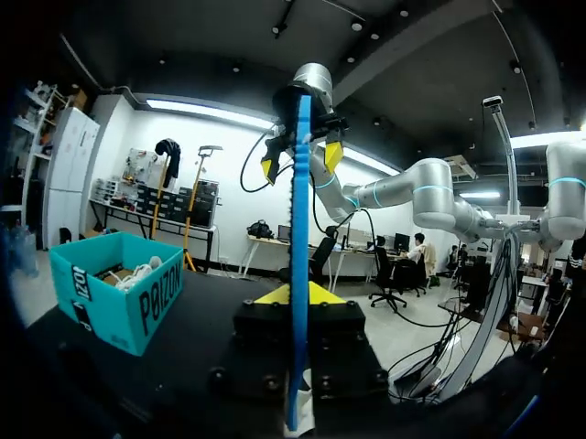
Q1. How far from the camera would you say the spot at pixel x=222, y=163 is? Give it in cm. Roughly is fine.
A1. 299

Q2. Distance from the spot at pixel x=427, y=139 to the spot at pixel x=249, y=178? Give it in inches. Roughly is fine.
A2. 158

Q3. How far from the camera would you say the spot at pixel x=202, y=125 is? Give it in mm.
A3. 2867

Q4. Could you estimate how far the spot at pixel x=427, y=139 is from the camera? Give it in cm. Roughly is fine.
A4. 349

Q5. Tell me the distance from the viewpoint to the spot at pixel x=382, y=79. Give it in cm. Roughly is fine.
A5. 234

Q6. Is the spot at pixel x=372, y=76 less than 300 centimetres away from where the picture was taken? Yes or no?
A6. Yes.

